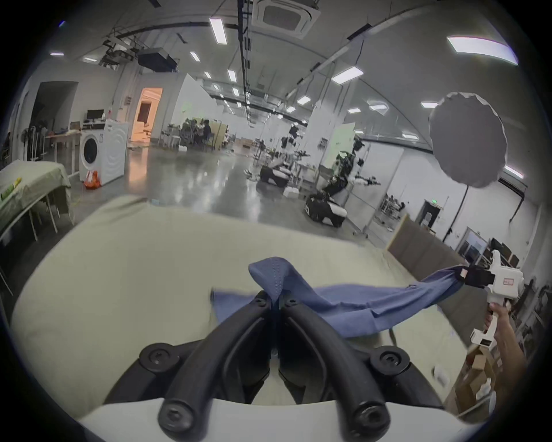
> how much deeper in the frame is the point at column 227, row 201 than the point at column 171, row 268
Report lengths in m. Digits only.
1.85
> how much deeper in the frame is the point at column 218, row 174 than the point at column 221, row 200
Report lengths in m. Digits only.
1.15
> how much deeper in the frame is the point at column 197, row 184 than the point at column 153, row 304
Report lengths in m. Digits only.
2.19
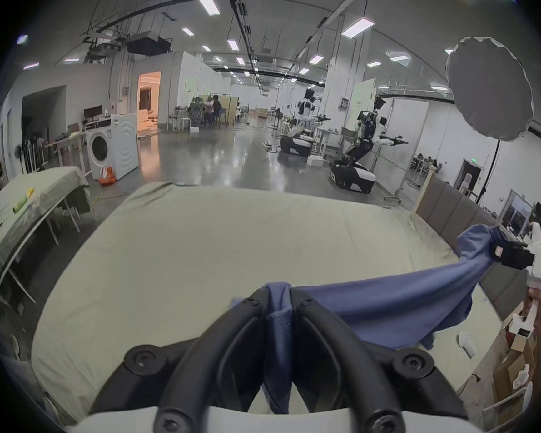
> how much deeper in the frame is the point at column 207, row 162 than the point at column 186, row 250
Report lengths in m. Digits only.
2.26
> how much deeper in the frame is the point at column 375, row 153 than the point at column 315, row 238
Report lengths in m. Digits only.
2.43
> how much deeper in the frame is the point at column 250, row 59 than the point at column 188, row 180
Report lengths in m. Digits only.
3.27
